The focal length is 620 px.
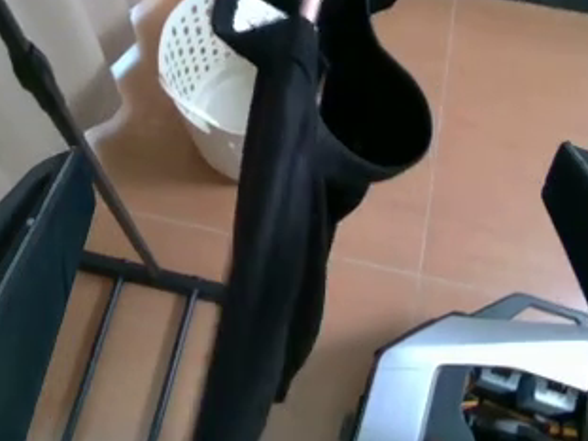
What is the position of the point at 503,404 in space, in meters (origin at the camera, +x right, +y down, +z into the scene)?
(0.384, 0.335, 1.142)

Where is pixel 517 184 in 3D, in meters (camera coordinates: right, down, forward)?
(0.516, -0.085, 1.424)

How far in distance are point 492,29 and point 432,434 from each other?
1056mm

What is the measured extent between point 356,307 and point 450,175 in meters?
0.391

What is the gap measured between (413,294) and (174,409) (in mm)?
548

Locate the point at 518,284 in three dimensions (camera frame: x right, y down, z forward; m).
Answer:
(0.485, 0.137, 1.336)

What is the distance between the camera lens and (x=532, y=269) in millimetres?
1350

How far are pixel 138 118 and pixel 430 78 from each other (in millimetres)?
729

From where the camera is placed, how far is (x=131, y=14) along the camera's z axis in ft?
4.751

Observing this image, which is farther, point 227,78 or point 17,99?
point 227,78

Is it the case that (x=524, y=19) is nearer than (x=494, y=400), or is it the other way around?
(x=494, y=400)

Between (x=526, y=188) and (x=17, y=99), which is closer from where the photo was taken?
(x=17, y=99)

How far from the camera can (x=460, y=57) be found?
1.550m

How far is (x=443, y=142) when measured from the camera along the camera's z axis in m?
1.461

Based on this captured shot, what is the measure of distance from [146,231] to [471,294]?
2.376ft

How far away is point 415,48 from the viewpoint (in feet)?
5.139

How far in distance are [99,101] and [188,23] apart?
11.16 inches

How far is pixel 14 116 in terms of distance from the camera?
1.023m

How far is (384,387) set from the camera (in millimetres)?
1018

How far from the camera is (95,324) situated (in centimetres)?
129.4

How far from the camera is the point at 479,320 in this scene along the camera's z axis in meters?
1.090
